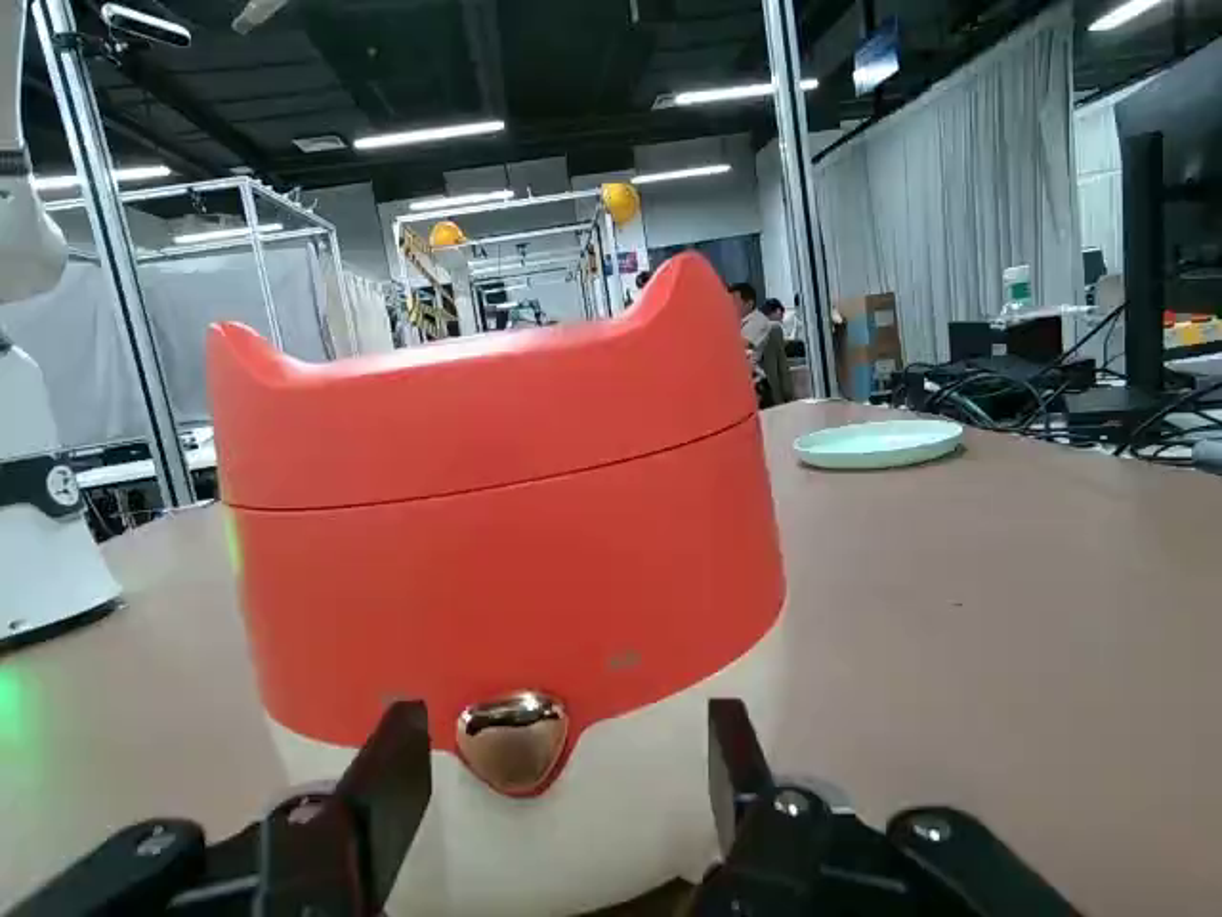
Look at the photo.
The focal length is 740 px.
[request] In this image, is the gold latch button narrower than 5.3 cm?
[reply] Yes
[request] What depth would a depth sensor at the camera report for the gold latch button in cm? Leave out the unit.
[reply] 17.5
